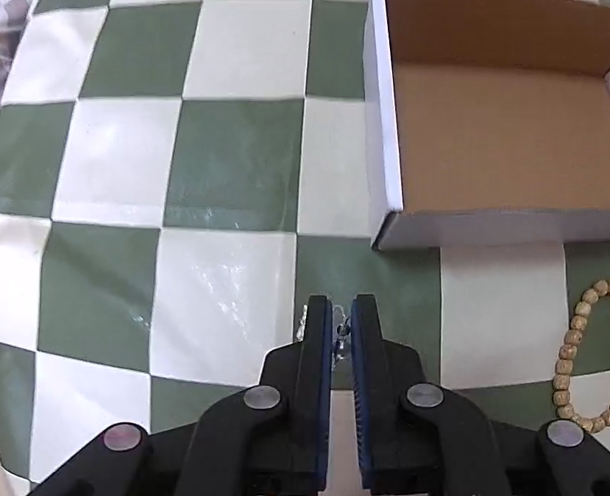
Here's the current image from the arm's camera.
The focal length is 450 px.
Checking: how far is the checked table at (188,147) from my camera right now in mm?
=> 246mm
